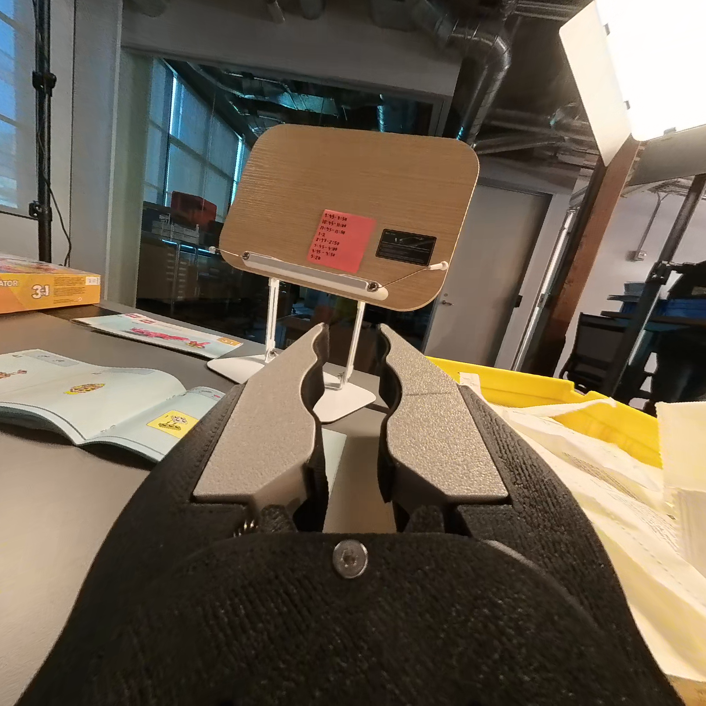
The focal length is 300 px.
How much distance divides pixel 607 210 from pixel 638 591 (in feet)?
10.090

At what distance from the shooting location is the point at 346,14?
2316 mm

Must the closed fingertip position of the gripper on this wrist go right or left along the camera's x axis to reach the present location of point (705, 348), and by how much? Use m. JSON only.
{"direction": "right", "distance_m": 1.815}

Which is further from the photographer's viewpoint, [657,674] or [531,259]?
[531,259]

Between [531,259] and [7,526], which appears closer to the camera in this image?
[7,526]

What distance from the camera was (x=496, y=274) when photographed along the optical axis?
3.793m

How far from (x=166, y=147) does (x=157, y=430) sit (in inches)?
192.89

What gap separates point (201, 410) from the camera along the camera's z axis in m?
0.292

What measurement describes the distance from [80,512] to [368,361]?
9.304ft

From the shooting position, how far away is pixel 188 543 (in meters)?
0.056

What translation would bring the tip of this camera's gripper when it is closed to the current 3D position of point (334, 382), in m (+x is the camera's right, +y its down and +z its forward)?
(-0.029, 0.061, 0.321)

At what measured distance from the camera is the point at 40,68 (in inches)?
27.53

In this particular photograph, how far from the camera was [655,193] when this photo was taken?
12.515 feet

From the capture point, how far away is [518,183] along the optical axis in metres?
3.467

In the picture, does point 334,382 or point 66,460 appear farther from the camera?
point 334,382

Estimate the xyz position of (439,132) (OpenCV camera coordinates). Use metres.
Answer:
(0.815, -2.077, 2.786)

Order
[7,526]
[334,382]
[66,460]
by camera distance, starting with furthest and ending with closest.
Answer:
[334,382] → [66,460] → [7,526]

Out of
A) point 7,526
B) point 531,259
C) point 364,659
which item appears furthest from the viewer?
point 531,259

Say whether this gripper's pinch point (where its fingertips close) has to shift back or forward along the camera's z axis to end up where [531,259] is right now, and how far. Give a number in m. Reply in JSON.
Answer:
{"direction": "forward", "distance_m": 3.469}

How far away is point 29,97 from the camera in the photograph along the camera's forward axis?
2.453 m

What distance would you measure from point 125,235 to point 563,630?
160.27 inches

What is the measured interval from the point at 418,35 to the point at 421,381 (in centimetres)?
330.2

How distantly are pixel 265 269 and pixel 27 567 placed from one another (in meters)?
0.350

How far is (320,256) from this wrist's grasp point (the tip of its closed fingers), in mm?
283

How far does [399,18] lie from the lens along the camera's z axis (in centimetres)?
218.0

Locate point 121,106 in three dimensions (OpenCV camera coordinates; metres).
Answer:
(-2.183, -2.332, 2.797)

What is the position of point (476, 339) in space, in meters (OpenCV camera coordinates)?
(1.654, -0.179, 3.959)
